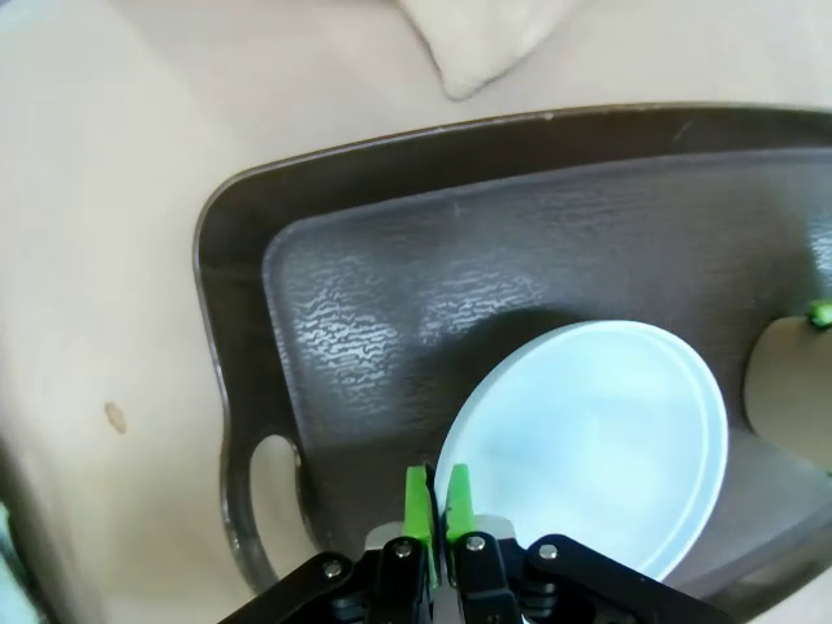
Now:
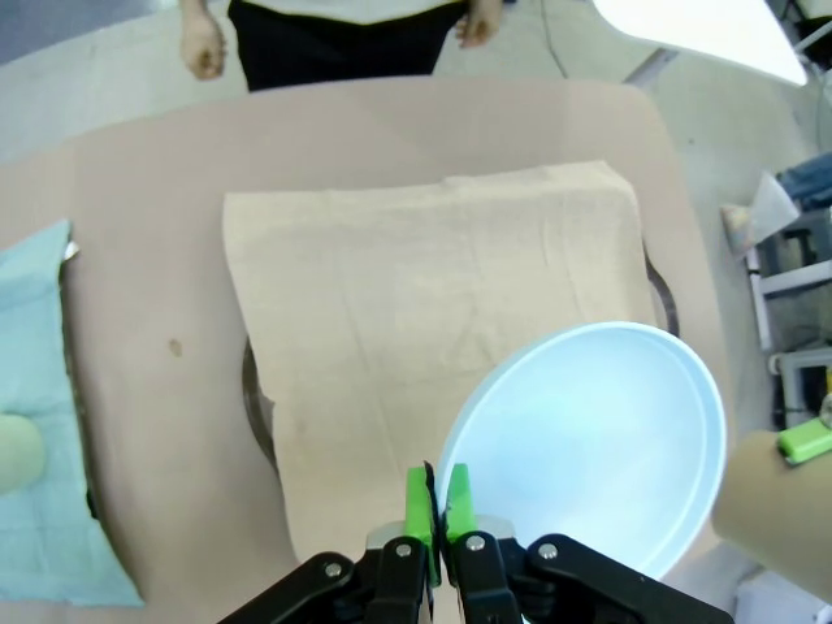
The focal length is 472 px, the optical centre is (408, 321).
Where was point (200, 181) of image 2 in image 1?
[182, 80]
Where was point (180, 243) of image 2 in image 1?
[141, 219]
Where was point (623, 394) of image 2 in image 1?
moved
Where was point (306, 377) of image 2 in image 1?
hidden
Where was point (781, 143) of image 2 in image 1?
out of view
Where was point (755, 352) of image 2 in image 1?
out of view
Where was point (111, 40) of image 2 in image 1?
out of view
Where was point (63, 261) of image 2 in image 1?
out of view
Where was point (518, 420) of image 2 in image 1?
moved
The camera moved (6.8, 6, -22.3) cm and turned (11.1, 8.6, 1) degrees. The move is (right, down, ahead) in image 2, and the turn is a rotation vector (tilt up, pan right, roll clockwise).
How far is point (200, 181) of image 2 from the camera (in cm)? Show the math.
Same point in image 1: (182, 80)
Lens distortion: too large to triangulate
Depth ≈ 38.5 cm
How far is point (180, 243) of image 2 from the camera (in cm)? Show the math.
Same point in image 1: (141, 219)
Lens distortion: too large to triangulate
Depth ≈ 37.5 cm
